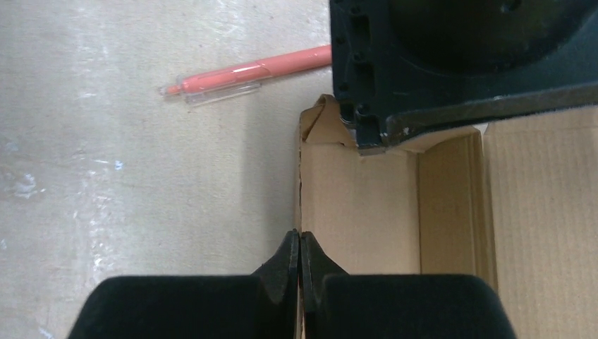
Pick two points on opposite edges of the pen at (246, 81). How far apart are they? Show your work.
Actual size ≈ 1.7 cm
Opposite edges: (243, 63), (249, 91)
Size in the image = √((249 − 243)² + (91 − 63)²) = 29 px
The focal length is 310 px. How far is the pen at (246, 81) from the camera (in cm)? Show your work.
Distance = focal length × actual size ÷ size in the image = 310 × 1.7 ÷ 29 = 18.2 cm
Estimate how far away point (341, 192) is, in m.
0.205
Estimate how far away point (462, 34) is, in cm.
7.7
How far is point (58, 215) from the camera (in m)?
0.163
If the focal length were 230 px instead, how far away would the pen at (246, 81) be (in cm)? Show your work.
Distance = focal length × actual size ÷ size in the image = 230 × 1.7 ÷ 29 = 13.5 cm
